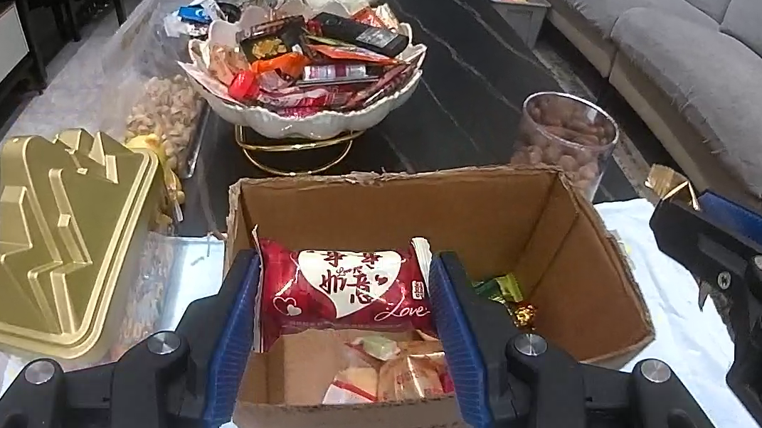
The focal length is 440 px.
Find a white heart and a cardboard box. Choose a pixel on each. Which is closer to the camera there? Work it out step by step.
White heart: pixel (353, 278), depth ≈ 11.0 cm
Cardboard box: pixel (519, 220), depth ≈ 32.3 cm
Depths: 11.0 < 32.3
Closer: white heart
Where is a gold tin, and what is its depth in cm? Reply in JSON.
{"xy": [80, 195], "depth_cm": 27.3}
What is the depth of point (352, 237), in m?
0.32
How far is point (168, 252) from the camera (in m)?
0.38
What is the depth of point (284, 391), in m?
0.30
